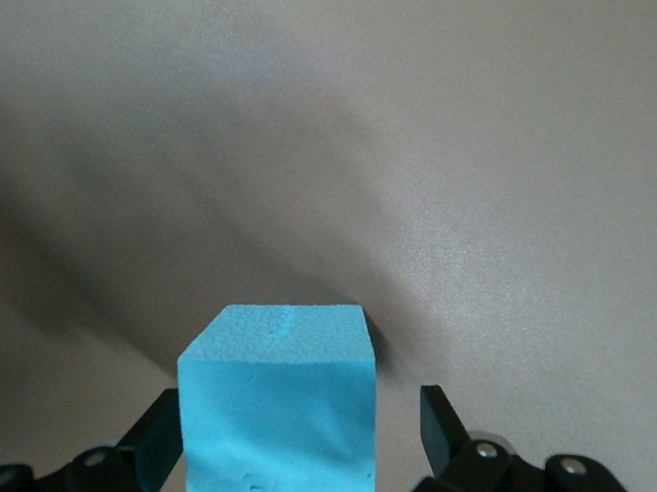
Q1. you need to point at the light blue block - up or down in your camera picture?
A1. Up in the wrist-cam view.

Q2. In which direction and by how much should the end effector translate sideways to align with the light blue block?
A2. It's 0.5 cm left.

